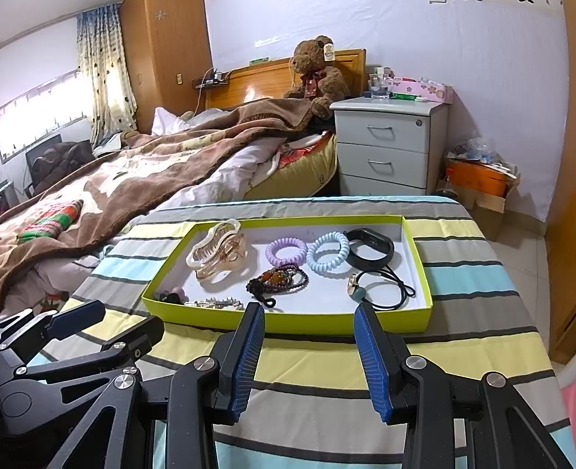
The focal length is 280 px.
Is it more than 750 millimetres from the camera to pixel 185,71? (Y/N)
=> Y.
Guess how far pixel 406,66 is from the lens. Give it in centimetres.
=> I'd say 110.2 centimetres.
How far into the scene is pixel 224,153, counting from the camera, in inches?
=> Pixel 224,153 sits about 34.4 inches away.
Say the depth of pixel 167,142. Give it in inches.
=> About 55.6 inches from the camera.
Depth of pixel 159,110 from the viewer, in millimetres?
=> Its depth is about 1832 millimetres.
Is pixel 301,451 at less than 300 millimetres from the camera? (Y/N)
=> Y.
